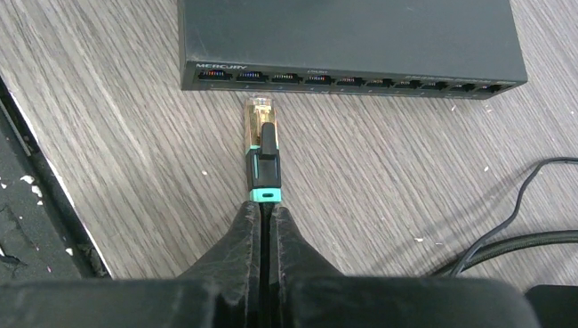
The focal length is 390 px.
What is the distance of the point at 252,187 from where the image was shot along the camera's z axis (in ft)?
0.455

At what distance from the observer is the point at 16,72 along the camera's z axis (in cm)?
13.5

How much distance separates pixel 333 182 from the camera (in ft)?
0.548

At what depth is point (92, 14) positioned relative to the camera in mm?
149

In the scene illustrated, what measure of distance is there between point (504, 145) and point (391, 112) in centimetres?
6.8

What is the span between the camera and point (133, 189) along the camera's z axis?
0.458 ft

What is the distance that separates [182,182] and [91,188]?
0.032m

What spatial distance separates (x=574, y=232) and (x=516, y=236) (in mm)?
39

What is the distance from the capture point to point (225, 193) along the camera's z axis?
15.0 cm

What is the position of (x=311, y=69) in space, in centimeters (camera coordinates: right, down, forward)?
(0.8, -3.6, 14.7)

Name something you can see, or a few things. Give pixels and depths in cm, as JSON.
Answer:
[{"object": "plug", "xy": [261, 134], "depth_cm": 14.2}, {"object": "switch port", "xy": [256, 77], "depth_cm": 15.5}]

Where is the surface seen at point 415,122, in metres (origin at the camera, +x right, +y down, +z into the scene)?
(0.061, -0.020, 0.189)

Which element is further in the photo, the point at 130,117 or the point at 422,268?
the point at 422,268

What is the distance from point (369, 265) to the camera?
0.164 meters

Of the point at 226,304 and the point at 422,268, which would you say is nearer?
the point at 226,304

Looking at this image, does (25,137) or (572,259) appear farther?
(572,259)

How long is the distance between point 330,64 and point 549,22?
0.175 m

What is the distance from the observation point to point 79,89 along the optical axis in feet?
0.462
